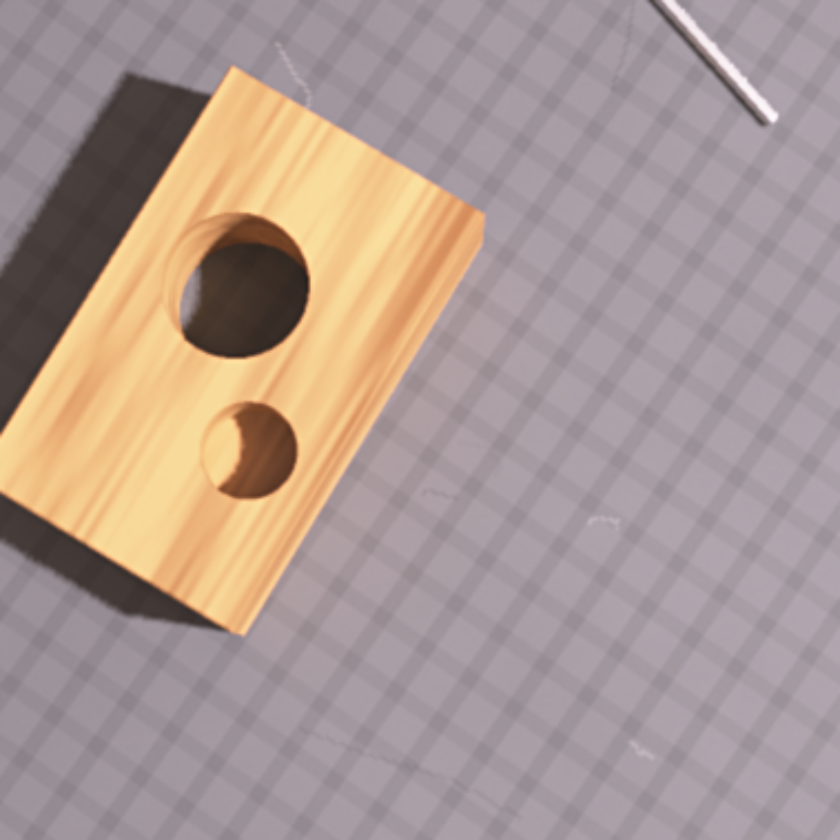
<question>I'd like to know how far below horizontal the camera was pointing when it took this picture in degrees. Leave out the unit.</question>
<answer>83</answer>
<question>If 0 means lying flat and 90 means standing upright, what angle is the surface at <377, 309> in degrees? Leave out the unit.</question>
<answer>0</answer>
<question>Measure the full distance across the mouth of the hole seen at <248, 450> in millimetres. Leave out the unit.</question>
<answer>19</answer>
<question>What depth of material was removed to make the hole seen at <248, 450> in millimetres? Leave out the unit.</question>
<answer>14</answer>
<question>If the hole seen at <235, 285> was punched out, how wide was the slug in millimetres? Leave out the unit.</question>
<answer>29</answer>
